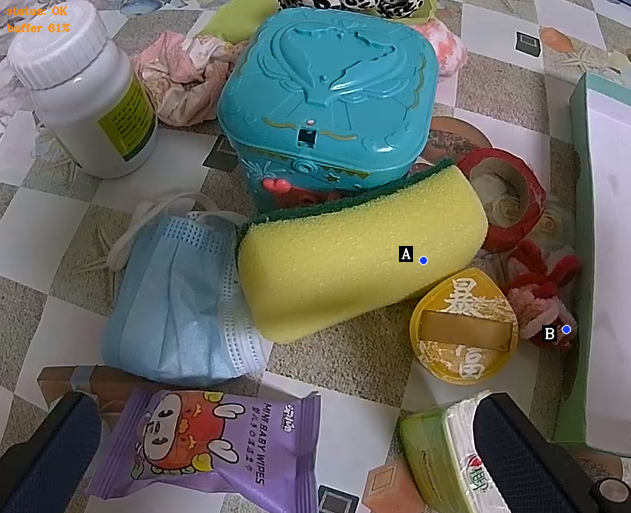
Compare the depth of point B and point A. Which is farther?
Point B is further away.

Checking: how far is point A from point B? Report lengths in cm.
The distance is about 9.6 cm.

